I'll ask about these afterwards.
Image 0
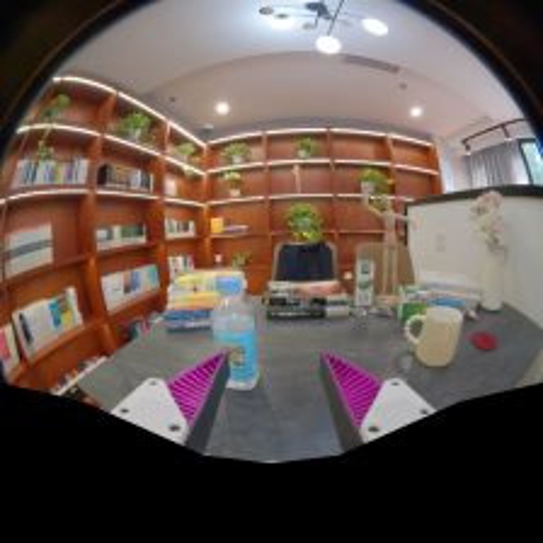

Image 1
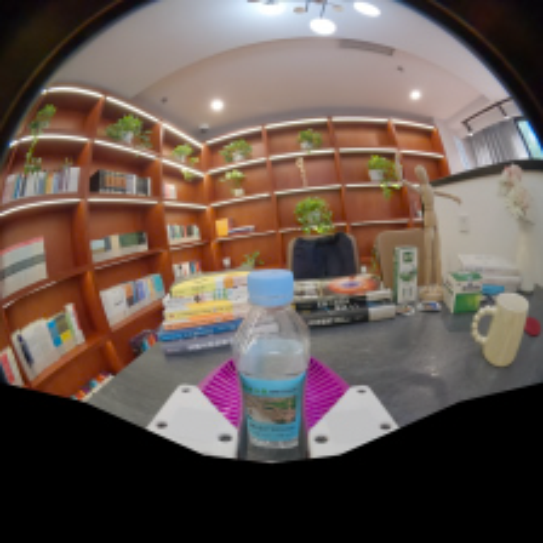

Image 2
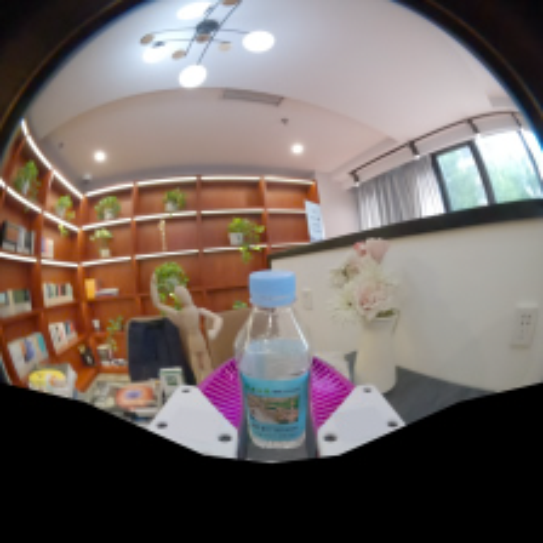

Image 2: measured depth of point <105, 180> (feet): 6
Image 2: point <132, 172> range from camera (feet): 6
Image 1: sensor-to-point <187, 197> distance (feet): 8
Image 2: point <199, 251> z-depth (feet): 7
